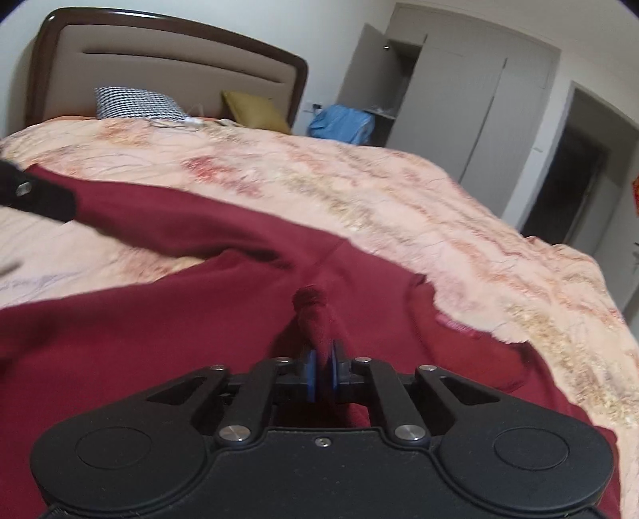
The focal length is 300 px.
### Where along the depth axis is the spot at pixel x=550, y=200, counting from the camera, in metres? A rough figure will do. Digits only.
3.17

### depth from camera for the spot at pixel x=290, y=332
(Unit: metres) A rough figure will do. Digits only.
0.20

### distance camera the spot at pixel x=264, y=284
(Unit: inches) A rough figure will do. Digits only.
9

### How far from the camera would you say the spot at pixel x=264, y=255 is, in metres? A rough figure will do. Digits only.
0.27

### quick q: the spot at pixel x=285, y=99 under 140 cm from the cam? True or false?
False

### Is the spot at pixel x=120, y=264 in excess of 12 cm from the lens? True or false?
True

